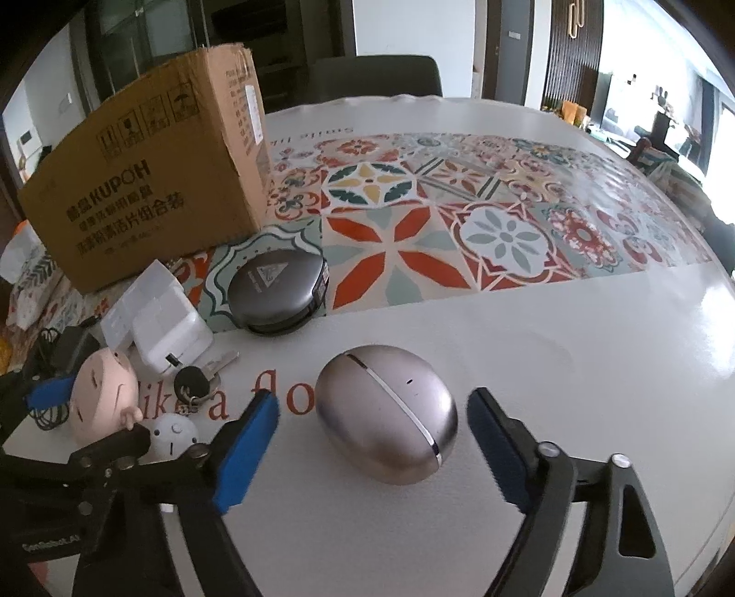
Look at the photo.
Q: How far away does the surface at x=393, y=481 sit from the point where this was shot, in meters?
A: Around 0.094 m.
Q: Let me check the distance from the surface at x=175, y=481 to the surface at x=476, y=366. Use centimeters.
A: Around 13.7 cm.
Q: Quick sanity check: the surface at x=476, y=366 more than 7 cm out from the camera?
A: Yes.
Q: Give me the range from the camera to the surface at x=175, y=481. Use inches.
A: Around 2.1 in.
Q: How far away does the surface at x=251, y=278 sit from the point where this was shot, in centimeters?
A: Around 14.2 cm.
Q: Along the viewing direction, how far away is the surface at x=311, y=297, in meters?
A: Around 0.141 m.
